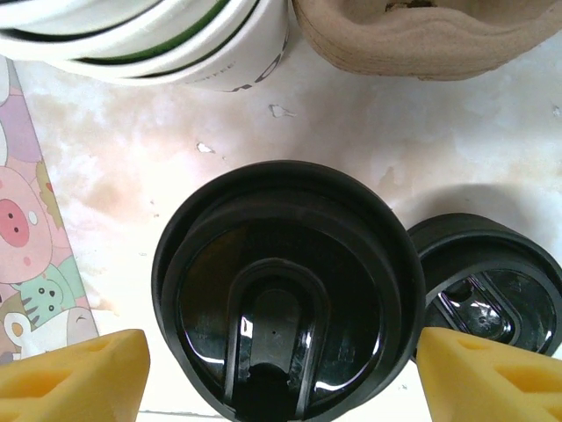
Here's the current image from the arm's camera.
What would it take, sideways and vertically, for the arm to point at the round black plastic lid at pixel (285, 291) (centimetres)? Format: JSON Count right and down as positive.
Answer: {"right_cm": 0.1, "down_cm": -1.3}
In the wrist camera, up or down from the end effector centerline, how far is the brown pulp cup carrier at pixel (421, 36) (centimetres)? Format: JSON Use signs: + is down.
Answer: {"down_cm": -7.6}
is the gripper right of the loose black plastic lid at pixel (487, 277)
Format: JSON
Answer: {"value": false}
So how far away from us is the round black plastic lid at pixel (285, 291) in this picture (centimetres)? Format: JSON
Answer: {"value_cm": 9.4}
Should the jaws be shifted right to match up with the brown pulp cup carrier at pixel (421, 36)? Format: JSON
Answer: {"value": true}
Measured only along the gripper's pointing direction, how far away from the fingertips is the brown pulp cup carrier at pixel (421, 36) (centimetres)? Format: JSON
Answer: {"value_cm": 6.5}
